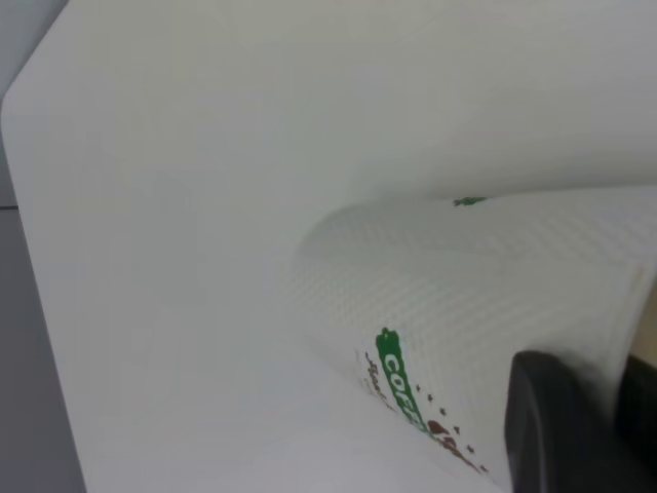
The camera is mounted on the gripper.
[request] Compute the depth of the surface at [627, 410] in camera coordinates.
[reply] 10.4 centimeters
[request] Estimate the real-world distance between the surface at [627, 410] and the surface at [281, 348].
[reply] 21.6 centimeters
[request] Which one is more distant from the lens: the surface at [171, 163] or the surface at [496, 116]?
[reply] the surface at [171, 163]
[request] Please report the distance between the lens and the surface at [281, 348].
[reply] 30.6 centimeters
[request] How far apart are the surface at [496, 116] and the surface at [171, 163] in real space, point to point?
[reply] 19.6 centimeters
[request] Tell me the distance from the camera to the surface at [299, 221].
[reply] 28.9 centimeters
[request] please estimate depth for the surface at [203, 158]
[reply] 33.0 centimeters
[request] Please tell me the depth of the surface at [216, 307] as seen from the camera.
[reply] 33.6 centimeters
